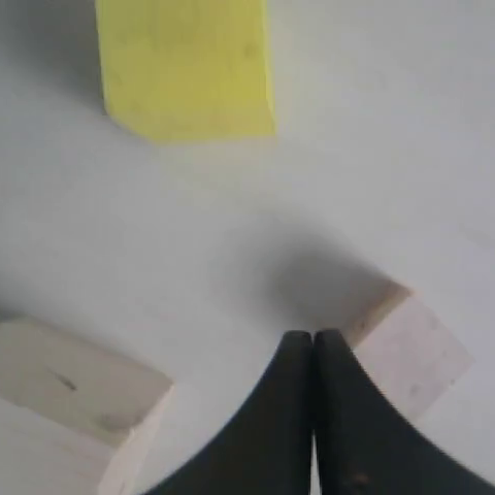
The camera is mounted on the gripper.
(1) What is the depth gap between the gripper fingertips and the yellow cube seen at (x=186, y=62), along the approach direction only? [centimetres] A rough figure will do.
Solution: About 9 cm, forward only.
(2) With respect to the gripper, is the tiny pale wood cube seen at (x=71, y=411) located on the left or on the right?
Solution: Should be left.
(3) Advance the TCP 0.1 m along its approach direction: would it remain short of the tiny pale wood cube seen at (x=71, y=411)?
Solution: no
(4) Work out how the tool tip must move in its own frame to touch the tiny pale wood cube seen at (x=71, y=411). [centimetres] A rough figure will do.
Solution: It's 9 cm to the left, 5 cm down and 5 cm forward.
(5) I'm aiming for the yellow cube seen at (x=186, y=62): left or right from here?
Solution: Should be left.
